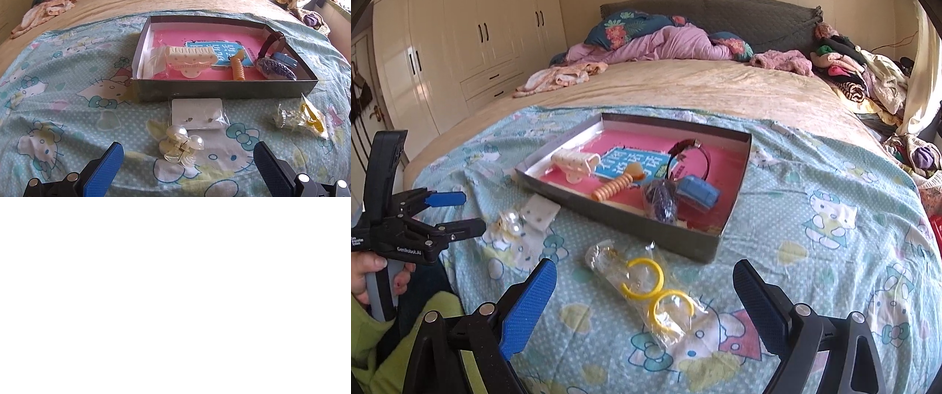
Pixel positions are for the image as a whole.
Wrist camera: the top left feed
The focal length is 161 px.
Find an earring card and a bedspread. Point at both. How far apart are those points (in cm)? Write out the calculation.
Earring card: pixel (198, 113), depth ≈ 19.4 cm
Bedspread: pixel (83, 116), depth ≈ 17.9 cm
Offset in the image plane ≈ 15.0 cm
Depth offset = 19.4 − 17.9 = 1.5 cm
Total distance = √(offset in the image plane² + depth offset²) = √(15.0² + 1.5²) = 15.1 cm
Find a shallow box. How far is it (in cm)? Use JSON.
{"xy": [221, 89], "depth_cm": 20.1}
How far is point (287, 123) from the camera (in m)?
0.19
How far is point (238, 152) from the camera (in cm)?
17.6
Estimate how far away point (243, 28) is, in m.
0.36
